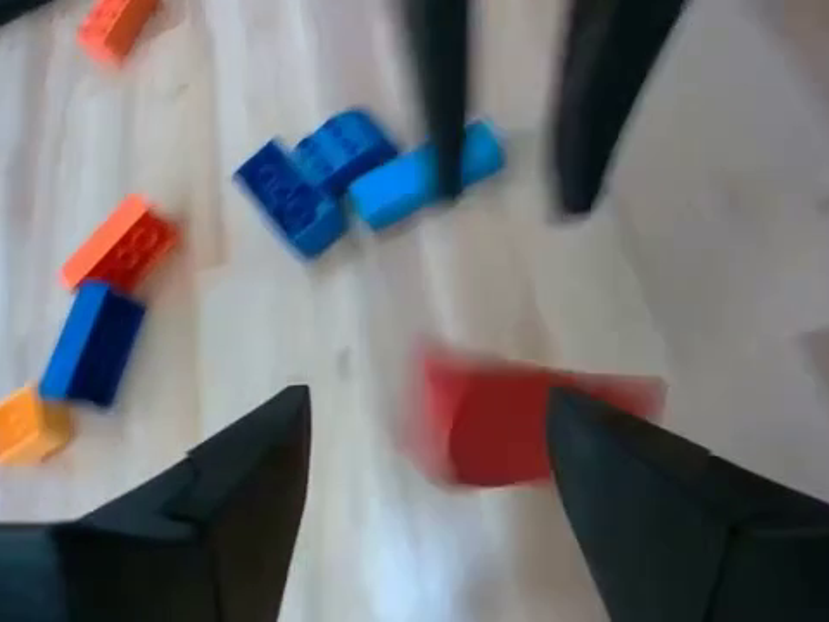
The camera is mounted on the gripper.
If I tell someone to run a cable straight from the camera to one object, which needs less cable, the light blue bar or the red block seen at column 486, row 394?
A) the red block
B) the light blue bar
A) the red block

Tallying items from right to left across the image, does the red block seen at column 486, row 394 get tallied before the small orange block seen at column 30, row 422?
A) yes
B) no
A) yes

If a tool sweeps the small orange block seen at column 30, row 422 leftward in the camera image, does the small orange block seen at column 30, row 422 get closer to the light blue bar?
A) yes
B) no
B) no

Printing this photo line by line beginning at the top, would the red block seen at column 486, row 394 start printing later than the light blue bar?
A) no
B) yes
B) yes

